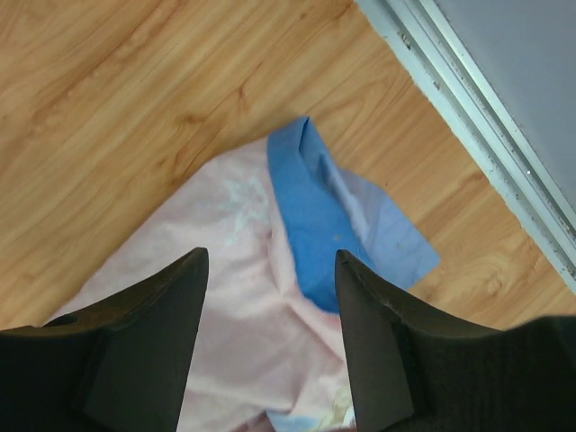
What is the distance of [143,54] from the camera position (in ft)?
0.754

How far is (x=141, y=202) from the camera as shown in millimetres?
249

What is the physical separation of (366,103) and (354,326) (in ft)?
0.627

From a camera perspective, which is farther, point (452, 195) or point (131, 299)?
point (452, 195)

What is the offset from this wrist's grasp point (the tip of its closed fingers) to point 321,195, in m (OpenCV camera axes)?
(0.029, -0.031, 0.069)

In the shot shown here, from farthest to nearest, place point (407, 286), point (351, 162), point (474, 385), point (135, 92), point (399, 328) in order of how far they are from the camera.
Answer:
point (407, 286) → point (351, 162) → point (135, 92) → point (399, 328) → point (474, 385)

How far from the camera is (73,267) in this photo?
252mm

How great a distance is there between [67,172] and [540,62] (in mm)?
344

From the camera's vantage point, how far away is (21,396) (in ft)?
0.163

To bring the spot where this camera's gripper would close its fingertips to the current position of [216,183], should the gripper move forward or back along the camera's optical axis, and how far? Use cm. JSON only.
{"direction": "forward", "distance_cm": 8.8}

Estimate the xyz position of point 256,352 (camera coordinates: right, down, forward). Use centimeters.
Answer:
(-2.1, 10.0, 25.2)

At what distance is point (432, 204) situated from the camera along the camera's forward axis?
28.2cm

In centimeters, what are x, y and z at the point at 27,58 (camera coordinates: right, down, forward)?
(-16.4, -9.9, 22.0)

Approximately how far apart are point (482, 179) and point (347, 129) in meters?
0.123

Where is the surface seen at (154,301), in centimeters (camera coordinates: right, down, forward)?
(-3.4, 2.3, 9.0)

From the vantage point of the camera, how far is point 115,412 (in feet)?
0.235

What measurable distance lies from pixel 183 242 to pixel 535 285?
12.15 inches

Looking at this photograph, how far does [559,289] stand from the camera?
318 mm

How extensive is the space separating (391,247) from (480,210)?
8.2 cm

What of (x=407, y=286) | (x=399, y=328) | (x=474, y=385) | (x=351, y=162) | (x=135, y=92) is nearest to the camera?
(x=474, y=385)

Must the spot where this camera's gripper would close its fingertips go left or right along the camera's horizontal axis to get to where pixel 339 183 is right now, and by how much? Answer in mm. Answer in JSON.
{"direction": "right", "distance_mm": 43}

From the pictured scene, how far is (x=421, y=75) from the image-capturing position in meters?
0.271

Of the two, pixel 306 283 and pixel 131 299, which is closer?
pixel 131 299

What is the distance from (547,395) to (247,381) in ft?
0.770

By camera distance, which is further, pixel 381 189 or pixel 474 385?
pixel 381 189

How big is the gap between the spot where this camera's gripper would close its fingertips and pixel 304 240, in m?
0.080

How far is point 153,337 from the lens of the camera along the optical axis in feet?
0.293
